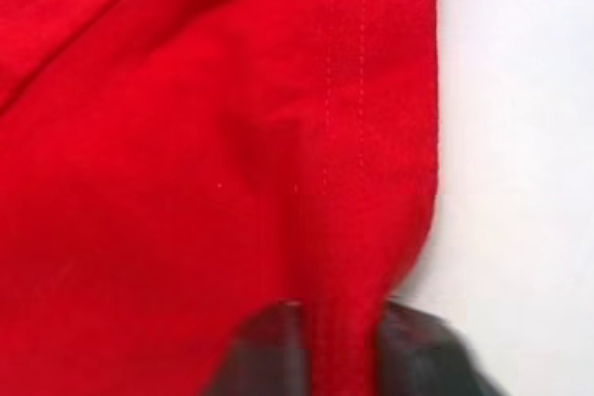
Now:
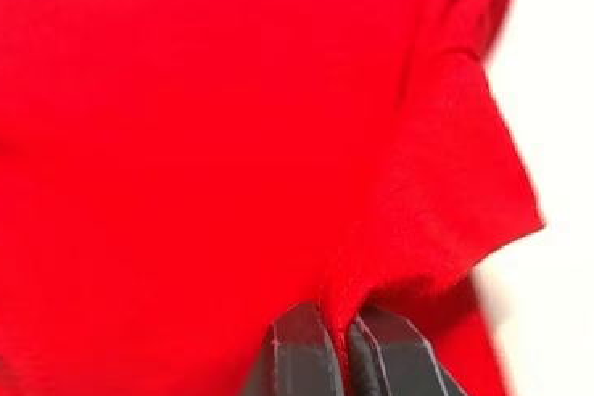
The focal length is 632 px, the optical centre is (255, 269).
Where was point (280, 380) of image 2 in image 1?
on the gripper
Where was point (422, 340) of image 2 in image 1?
on the gripper
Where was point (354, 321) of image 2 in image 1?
on the gripper
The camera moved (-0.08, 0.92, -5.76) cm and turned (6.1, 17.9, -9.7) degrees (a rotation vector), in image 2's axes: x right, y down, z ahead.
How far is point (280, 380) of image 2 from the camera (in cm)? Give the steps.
Same point in image 1: it moves with the camera, so can't triangulate
Depth: about 7.0 cm
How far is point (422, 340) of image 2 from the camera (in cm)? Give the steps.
Same point in image 1: it moves with the camera, so can't triangulate
Depth: about 7.6 cm
